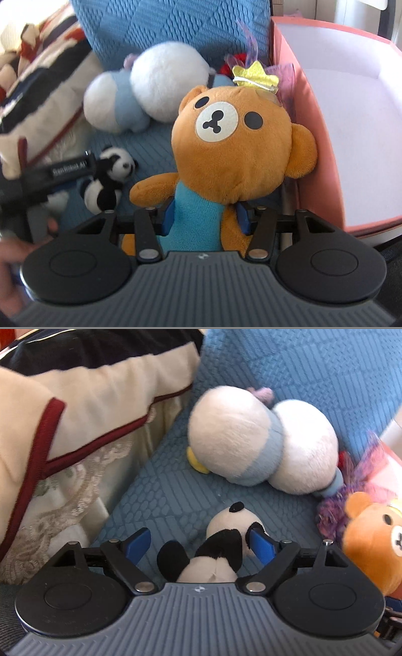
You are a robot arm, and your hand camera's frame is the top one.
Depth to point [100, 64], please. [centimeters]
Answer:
Close to 31 centimeters.
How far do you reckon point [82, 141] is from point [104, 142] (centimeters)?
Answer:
7 centimeters
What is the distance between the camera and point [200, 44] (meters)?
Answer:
Depth: 0.28 meters.
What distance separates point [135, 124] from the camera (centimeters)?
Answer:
The depth is 28 centimeters.
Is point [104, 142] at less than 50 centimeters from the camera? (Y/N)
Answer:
Y
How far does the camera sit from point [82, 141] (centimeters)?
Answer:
31 centimeters or so.
